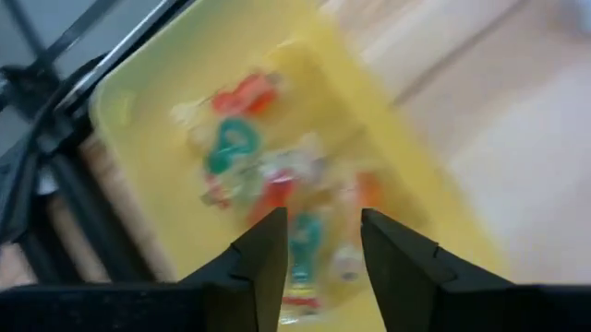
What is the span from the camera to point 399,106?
0.610ft

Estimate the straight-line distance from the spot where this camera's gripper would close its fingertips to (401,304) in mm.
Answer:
41

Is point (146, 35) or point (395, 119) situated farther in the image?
point (146, 35)

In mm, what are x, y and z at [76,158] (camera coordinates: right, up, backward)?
(-170, 8, -226)

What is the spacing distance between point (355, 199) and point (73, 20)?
27.1cm

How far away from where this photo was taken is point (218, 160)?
0.207m

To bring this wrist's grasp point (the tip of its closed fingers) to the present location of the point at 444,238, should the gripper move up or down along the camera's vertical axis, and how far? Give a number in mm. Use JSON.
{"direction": "down", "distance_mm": 22}

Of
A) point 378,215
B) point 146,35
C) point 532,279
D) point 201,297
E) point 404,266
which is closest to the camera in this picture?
point 201,297

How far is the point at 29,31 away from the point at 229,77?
19.9 centimetres

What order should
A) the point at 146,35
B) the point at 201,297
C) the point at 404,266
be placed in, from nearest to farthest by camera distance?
the point at 201,297 < the point at 404,266 < the point at 146,35

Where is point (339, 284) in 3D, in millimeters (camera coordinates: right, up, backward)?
(26, -73, -187)

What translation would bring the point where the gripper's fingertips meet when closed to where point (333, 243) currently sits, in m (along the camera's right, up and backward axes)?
(0.012, -0.028, -0.079)

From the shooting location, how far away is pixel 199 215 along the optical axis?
197 mm

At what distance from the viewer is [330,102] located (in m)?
0.195

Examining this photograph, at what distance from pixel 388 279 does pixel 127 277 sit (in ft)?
0.622

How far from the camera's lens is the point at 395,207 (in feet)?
0.599

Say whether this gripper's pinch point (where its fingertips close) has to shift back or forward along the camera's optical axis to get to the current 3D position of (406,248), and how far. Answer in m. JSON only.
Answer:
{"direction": "back", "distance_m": 0.036}

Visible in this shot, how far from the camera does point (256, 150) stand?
0.201 meters

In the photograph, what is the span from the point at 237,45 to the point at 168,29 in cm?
6.7

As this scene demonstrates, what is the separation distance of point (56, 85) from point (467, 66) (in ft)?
0.986

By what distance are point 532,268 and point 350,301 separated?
4.10 inches

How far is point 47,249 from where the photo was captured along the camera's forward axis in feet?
0.726

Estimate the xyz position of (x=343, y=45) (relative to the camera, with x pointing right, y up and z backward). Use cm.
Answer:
(2.9, 8.1, -19.6)

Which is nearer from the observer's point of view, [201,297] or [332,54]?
[201,297]

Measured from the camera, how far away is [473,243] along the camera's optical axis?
0.173 m

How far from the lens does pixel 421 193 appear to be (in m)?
0.180

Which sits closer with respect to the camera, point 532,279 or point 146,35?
point 532,279
